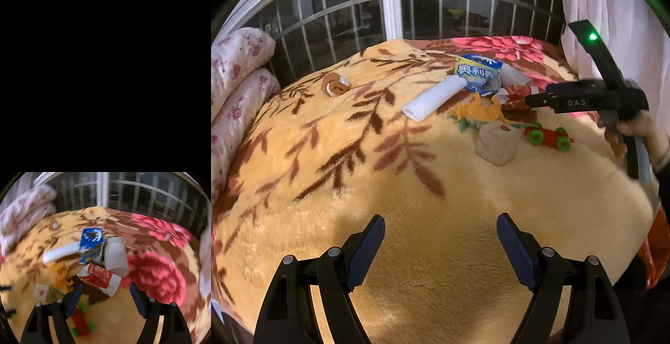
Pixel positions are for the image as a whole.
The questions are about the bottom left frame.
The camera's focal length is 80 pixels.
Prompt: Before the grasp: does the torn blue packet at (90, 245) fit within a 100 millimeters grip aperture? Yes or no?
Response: Yes.

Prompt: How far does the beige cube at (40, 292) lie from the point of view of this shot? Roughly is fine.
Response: 110 millimeters.

